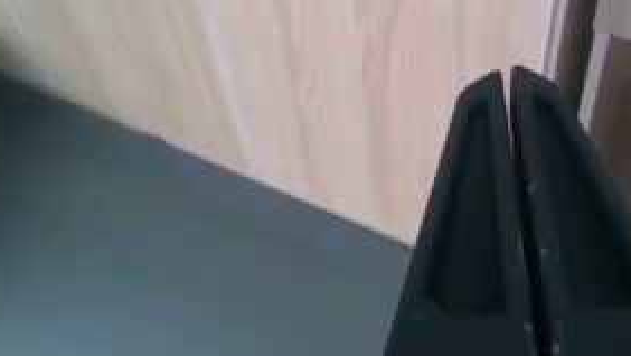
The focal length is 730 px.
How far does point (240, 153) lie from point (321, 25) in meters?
0.326

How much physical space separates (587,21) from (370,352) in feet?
1.687

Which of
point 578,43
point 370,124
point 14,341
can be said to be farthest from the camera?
point 14,341

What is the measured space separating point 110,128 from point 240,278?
14.20 inches

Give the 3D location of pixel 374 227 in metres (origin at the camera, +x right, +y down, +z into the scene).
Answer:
(0.087, 0.068, 1.016)

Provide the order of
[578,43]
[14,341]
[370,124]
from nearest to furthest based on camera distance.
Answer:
[578,43] < [370,124] < [14,341]

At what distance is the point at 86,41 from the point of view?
1.048m

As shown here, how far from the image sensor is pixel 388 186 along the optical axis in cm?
92.9

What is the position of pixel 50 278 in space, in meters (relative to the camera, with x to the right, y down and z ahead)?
(-0.354, 0.137, 1.097)

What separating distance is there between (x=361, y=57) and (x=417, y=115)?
0.294 ft

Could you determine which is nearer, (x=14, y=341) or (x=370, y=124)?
(x=370, y=124)

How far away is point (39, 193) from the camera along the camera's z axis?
1.184 metres

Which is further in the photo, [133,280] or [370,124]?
[133,280]

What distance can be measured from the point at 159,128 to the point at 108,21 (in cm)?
19.5

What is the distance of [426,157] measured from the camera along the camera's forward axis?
2.769 feet

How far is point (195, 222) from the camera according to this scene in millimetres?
1118

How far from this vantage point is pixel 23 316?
3.515 feet

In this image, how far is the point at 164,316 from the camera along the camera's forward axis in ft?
3.414

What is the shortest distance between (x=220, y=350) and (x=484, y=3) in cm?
58.7

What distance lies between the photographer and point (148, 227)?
1.124 metres

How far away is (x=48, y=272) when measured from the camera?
3.624 feet

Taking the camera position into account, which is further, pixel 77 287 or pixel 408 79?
pixel 77 287

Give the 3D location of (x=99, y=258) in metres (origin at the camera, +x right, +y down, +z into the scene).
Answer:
(-0.293, 0.112, 1.105)
